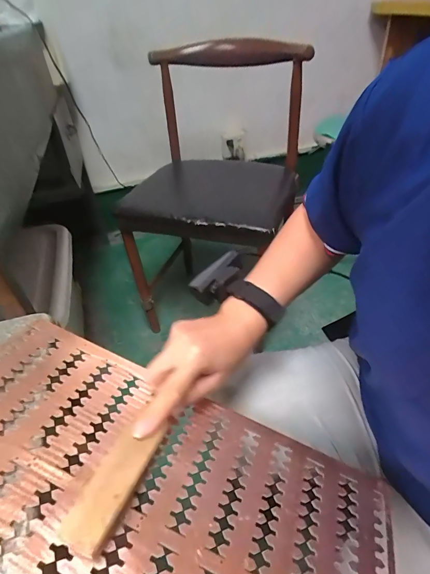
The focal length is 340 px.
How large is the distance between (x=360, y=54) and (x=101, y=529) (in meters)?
1.699

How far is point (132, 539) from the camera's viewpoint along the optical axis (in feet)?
0.820

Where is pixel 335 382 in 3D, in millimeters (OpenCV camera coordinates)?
(161, 127, 457)

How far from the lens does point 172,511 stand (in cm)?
27.0

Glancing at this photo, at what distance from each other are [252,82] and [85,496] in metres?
1.454

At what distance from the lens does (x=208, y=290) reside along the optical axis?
0.393 meters

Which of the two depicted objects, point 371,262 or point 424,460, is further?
point 424,460

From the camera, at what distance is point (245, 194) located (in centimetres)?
96.7

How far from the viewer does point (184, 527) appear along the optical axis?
0.864ft

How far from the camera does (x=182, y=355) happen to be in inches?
12.64

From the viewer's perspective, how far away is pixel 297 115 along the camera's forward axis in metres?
0.862

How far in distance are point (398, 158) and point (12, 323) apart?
1.343 ft

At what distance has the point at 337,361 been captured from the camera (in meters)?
0.480

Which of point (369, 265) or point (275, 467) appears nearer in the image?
point (369, 265)

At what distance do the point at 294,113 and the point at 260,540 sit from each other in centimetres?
88.0

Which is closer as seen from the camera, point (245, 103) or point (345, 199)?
point (345, 199)

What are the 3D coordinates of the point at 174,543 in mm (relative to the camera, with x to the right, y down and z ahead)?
(-30, 189, 254)

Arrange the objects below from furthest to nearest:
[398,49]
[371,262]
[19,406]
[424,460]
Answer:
[398,49] → [19,406] → [424,460] → [371,262]

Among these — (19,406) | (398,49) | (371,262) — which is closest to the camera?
(371,262)

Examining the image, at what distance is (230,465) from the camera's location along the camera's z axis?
31.0cm

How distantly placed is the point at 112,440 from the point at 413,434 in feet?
0.819

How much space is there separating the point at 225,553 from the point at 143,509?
69 millimetres

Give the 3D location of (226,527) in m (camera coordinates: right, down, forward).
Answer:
(0.009, 0.188, 0.269)
